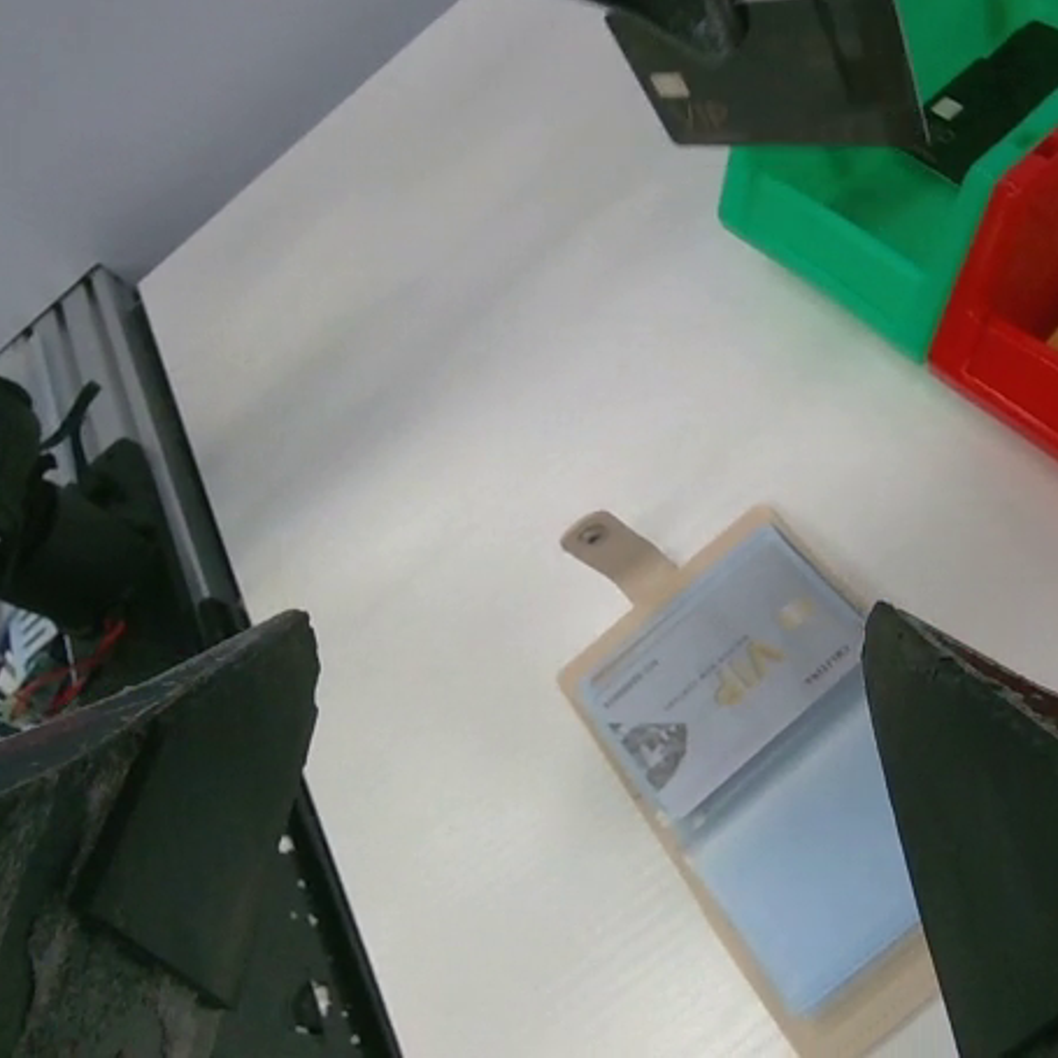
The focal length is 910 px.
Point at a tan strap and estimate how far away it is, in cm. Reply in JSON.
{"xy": [598, 540], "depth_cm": 32.9}
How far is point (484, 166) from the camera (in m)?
0.521
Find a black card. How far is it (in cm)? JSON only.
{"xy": [819, 68], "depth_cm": 24.2}
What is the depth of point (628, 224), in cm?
44.8
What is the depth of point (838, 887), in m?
0.271
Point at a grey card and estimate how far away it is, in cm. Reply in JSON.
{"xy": [759, 638], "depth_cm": 31.4}
